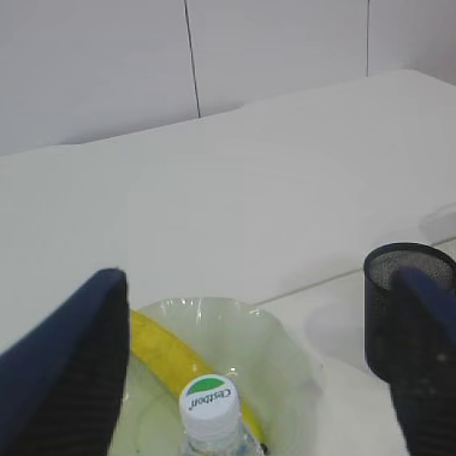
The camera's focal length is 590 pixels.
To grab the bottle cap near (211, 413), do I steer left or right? Left.
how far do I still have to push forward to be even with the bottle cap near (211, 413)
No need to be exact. ~14 cm.
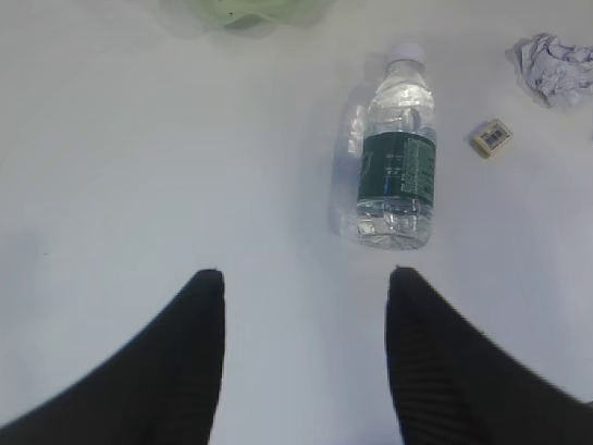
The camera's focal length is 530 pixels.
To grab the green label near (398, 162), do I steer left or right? Right.
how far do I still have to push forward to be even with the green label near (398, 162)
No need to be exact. ~28 cm.
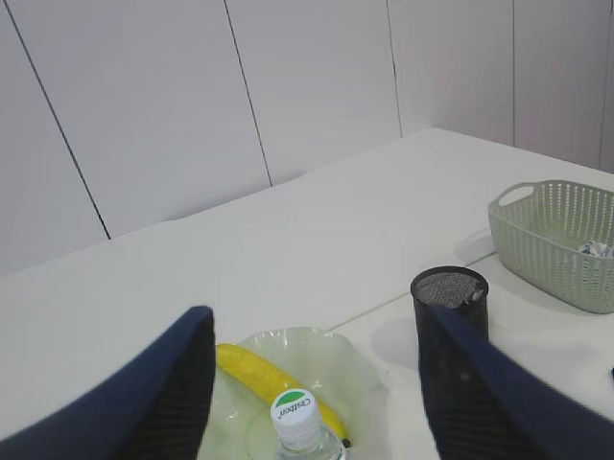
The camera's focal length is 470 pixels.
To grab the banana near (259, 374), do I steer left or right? Left.
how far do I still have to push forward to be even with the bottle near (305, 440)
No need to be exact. ~14 cm.
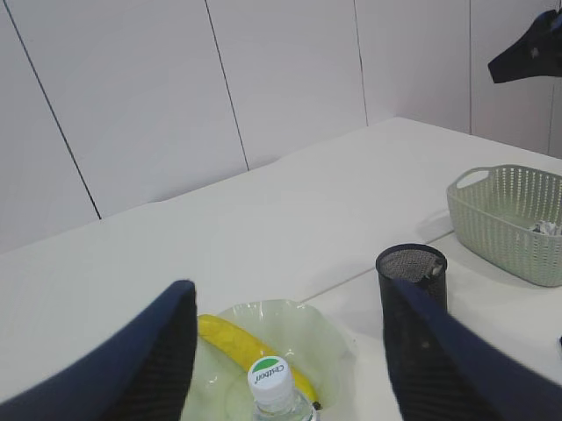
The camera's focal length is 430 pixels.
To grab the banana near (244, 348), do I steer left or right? Left.
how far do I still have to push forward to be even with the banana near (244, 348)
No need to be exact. ~32 cm.
